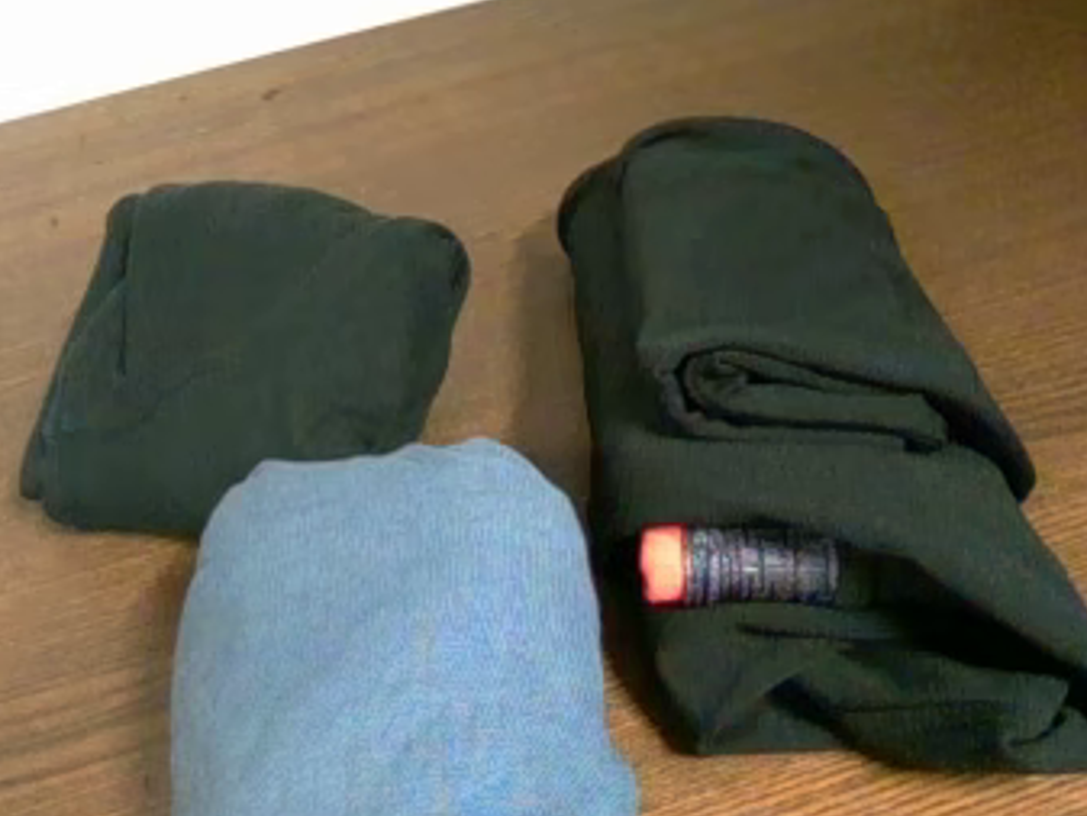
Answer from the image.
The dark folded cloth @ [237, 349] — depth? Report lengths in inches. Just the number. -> 11.7
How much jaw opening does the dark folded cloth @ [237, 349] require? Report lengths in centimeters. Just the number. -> 10.9
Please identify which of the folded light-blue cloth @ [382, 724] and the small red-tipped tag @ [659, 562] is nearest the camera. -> folded light-blue cloth
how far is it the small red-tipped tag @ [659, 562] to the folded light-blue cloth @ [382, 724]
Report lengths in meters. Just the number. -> 0.087
